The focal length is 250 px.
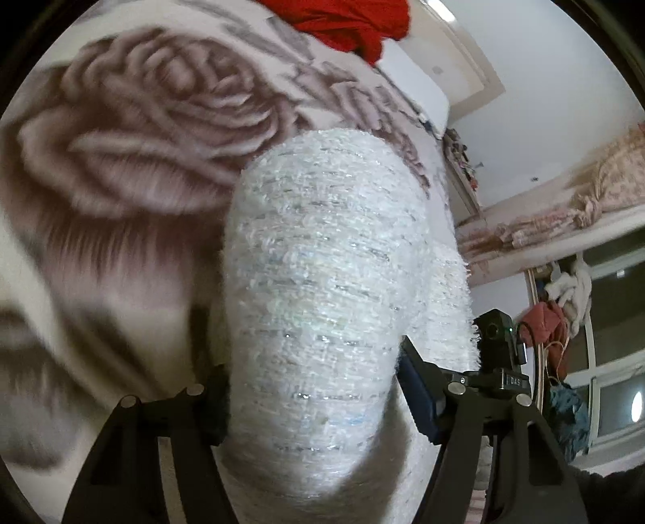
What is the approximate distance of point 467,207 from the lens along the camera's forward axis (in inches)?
53.40

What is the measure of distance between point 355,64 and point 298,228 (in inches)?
34.91

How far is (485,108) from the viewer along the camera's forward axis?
1022 mm

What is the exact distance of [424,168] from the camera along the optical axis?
68.8cm

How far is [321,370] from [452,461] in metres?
0.05

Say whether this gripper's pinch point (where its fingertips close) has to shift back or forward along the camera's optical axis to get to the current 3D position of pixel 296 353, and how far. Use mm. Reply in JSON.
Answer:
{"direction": "back", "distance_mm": 57}

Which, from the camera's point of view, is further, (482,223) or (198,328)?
(482,223)

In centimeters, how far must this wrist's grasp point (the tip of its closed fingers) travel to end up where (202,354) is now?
10.4

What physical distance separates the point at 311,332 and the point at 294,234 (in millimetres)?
32

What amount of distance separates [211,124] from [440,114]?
1.19m

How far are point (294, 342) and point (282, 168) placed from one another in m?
0.07

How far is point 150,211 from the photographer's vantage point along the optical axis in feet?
0.53

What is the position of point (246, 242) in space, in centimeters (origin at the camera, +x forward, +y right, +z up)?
(8.7, -2.8, 1.1)

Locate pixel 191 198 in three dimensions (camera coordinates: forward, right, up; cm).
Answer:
(18.9, -11.9, 6.6)

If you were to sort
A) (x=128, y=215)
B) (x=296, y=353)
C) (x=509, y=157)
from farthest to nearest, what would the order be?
(x=509, y=157) → (x=128, y=215) → (x=296, y=353)

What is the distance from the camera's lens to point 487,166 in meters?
1.36

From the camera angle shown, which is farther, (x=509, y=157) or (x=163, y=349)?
(x=509, y=157)

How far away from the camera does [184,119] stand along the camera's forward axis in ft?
0.63

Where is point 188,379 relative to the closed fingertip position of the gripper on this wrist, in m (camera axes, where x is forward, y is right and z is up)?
(0.021, -0.102, -0.045)

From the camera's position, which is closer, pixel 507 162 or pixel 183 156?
pixel 183 156

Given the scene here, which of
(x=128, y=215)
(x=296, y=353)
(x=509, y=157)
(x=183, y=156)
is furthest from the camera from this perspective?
(x=509, y=157)

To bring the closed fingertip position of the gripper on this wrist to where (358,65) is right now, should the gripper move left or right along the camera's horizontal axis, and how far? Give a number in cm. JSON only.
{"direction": "right", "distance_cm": 11.7}

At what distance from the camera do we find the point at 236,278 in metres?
0.09

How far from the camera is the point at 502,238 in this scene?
1.12 m

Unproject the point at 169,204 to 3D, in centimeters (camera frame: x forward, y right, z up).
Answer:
(17.4, -13.1, 5.7)

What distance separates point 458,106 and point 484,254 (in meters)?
0.91

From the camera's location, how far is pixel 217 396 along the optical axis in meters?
0.08
